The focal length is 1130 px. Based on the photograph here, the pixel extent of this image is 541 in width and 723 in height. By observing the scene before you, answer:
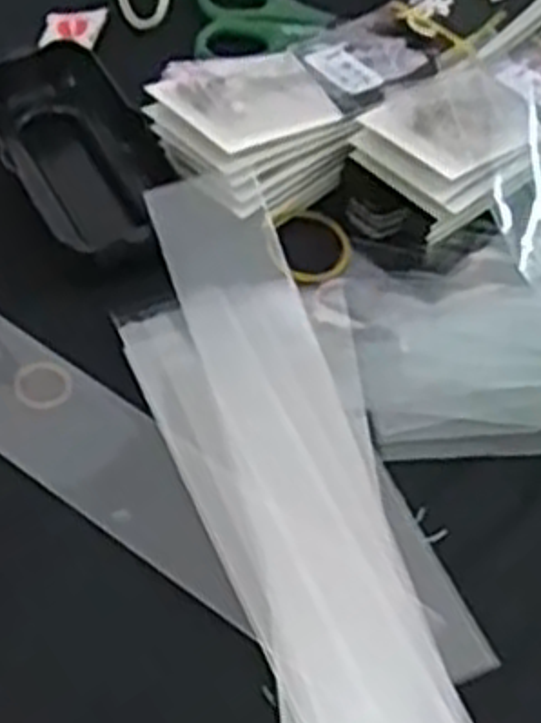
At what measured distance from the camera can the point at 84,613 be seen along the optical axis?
430 millimetres

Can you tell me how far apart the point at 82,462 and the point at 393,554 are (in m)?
0.10

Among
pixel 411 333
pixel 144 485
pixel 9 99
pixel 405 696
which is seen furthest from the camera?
pixel 9 99

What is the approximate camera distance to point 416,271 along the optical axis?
1.416 feet

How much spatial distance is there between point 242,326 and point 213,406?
3.8 centimetres

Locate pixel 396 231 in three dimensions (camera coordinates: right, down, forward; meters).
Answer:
(0.047, -0.048, 0.436)

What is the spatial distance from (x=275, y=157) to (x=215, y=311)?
63 millimetres

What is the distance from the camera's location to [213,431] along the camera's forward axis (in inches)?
14.67

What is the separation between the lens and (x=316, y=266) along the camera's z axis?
0.43 metres

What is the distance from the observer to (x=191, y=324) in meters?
0.40

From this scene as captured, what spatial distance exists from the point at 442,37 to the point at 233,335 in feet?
0.56

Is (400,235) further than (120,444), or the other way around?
(400,235)

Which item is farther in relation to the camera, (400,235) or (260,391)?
(400,235)

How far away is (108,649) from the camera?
1.408 feet

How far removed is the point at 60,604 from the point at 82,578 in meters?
0.01

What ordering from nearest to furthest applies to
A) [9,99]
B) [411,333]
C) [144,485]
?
[144,485]
[411,333]
[9,99]

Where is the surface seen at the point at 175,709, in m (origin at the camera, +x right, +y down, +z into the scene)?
(-0.037, 0.134, 0.422)

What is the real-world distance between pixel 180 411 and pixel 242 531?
0.05 meters

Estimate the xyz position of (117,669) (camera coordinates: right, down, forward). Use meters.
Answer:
(-0.060, 0.120, 0.428)

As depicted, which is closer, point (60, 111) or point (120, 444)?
point (120, 444)

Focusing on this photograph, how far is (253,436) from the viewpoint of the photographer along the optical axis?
37.2 centimetres

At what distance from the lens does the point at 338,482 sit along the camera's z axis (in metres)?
0.36

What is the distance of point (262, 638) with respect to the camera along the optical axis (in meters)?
0.33
